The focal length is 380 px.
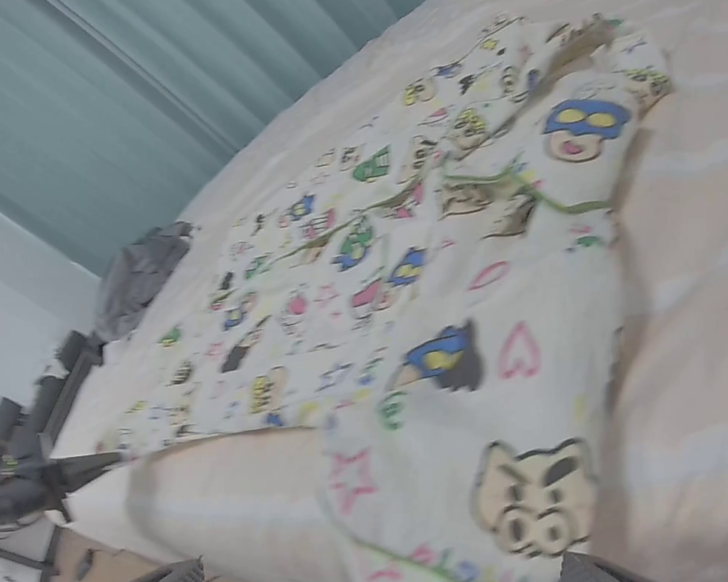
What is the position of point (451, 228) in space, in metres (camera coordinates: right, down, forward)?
(0.055, -0.040, 0.243)

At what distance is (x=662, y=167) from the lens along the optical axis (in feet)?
0.567

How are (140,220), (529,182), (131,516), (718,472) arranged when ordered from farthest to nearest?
1. (140,220)
2. (131,516)
3. (529,182)
4. (718,472)

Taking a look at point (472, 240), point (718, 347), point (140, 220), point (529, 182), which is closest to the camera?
point (718, 347)

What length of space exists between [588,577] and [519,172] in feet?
0.590

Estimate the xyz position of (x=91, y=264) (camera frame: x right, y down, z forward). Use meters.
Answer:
(-1.941, -0.265, 2.456)

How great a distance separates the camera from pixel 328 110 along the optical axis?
2.588 feet

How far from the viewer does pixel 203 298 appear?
0.575 m

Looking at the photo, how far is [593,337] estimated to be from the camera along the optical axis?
0.404 feet

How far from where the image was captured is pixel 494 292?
0.505 feet

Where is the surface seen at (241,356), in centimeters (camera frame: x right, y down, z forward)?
(-11.2, 5.7, 33.9)

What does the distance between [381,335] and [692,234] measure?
0.560ft

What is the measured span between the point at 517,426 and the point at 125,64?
214.6 cm

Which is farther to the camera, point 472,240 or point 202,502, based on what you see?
point 202,502

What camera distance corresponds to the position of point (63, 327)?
91.21 inches

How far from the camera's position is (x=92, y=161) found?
1.891 metres

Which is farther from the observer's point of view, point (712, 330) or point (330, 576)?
point (330, 576)

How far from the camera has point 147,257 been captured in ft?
3.248

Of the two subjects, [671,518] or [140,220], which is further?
[140,220]

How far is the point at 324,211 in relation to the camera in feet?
1.390

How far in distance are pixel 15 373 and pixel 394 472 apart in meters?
3.054

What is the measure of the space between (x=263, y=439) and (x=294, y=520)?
7.2 cm

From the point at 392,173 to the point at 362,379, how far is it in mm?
231
